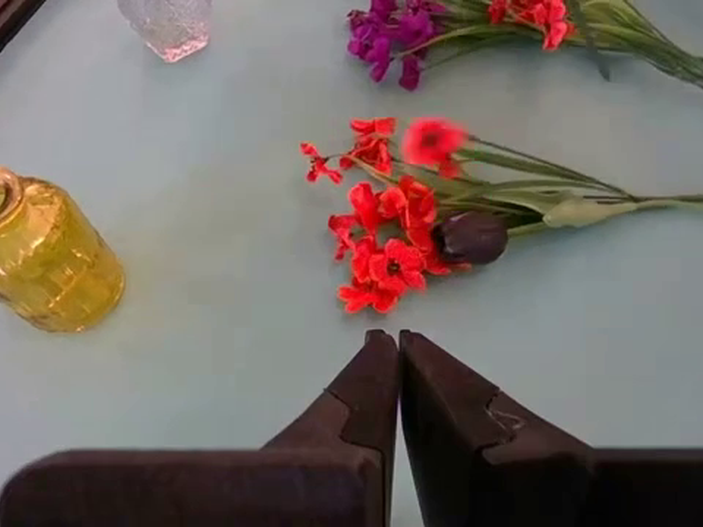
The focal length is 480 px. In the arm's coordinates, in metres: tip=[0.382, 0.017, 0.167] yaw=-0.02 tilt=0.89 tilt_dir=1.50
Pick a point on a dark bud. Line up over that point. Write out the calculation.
Dark bud: pixel (469, 236)
Going straight down, the gripper lands at: (353, 465)
Offset right in the picture ~ 0.067 m
Offset up in the picture ~ 0.123 m
Picture right, in the arm's axes = (cos(yaw), sin(yaw)) = (cos(-0.02), sin(-0.02)) = (1.000, -0.020)
Picture up, in the arm's axes = (-sin(yaw), cos(yaw)) = (0.020, 1.000)
Move = offset right * picture right + offset up * picture up = 0.067 * (1.000, -0.020) + 0.123 * (0.020, 1.000) = (0.069, 0.122) m
Goal = tip + move = (0.382, 0.017) + (0.069, 0.122) = (0.451, 0.139) m
Length of the move = sqrt(0.069**2 + 0.122**2) = 0.140 m
Lined up before the move (within 0.02 m)? 0.140 >= 0.02, so no
